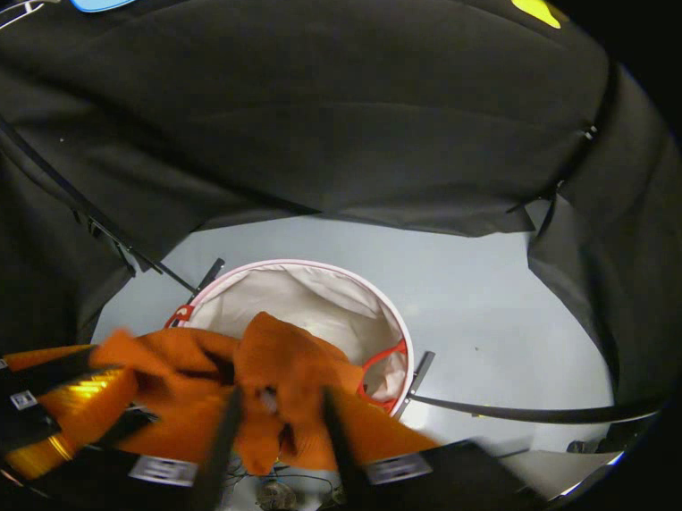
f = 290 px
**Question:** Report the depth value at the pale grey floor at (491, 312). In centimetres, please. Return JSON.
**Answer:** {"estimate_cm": 81.5}

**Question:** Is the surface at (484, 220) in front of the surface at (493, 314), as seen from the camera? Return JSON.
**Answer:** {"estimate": false}

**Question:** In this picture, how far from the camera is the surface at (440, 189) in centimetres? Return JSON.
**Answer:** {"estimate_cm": 84.8}

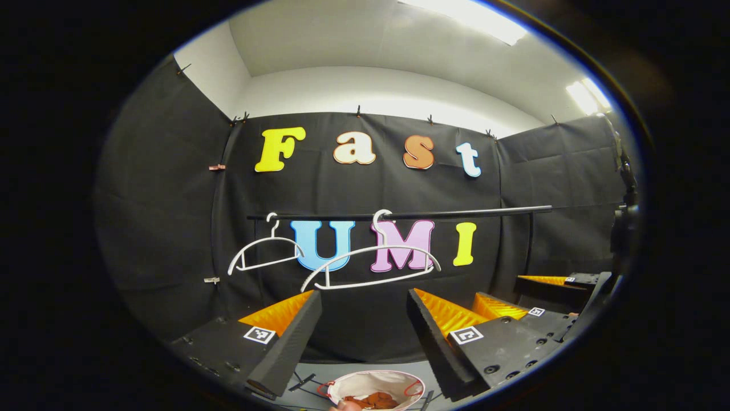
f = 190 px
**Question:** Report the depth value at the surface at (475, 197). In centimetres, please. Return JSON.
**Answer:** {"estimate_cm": 101.7}

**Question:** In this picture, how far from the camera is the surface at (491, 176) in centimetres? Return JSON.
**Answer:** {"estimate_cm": 104.1}

